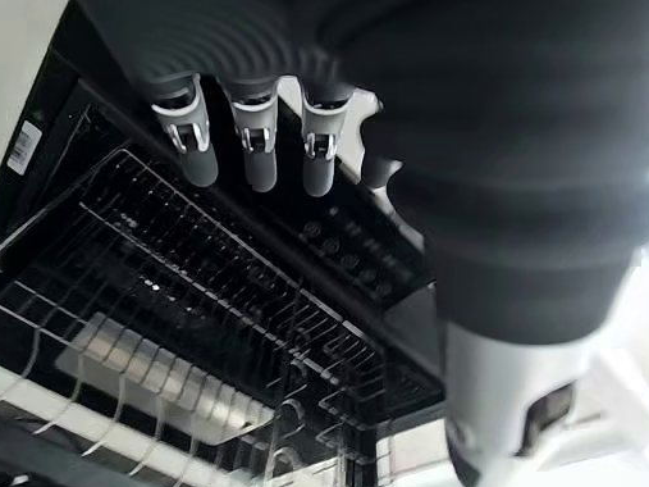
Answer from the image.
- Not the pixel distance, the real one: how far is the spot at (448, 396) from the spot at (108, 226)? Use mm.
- Looks like 431 mm.
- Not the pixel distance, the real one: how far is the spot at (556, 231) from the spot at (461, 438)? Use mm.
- Looks like 54 mm.
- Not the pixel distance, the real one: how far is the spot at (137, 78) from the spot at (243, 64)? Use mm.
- Looks like 33 mm.
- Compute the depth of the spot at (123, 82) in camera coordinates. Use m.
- The camera is 0.289 m from the spot at (123, 82).
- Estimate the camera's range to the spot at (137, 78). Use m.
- Approximately 0.099 m.
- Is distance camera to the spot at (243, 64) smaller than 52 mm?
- no
